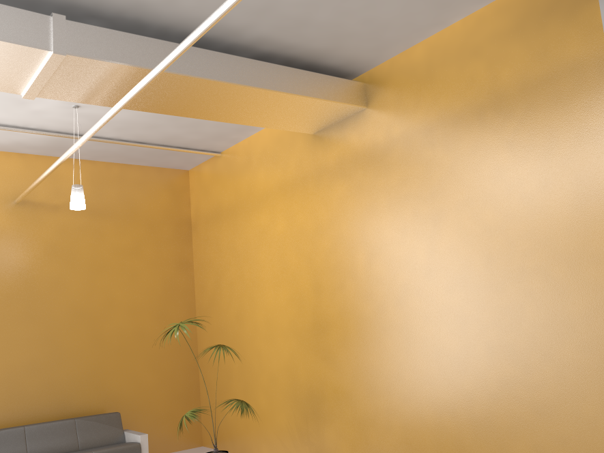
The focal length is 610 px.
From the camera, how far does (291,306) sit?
775 cm

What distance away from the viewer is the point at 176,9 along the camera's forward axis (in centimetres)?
519

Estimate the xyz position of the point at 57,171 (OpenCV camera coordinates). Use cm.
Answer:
(-360, -81, 893)

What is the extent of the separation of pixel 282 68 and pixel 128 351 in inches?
203

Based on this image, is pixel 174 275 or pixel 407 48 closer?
pixel 407 48

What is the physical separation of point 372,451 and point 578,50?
4.40m

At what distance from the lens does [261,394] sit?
823 cm

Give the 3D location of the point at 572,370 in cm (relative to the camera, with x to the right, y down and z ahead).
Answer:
(212, 113, 474)

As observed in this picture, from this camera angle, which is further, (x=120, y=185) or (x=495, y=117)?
(x=120, y=185)

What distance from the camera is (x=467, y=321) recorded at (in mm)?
5558

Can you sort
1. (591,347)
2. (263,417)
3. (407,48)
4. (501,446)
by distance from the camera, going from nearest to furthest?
(591,347), (501,446), (407,48), (263,417)

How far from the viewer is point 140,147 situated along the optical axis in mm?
8838

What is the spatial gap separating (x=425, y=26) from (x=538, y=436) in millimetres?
3832

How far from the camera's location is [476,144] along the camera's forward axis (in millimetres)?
5556

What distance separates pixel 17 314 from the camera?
8.26 meters

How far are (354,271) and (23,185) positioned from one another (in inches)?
197

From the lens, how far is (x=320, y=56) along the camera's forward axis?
6302 mm

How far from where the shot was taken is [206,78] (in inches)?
218

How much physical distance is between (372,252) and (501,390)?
79.5 inches

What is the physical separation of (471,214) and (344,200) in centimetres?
180

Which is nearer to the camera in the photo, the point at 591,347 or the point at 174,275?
the point at 591,347

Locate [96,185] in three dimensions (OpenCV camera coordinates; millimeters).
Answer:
(-3134, -619, 9245)

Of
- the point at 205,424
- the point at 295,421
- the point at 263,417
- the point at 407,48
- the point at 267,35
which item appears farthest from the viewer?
the point at 205,424
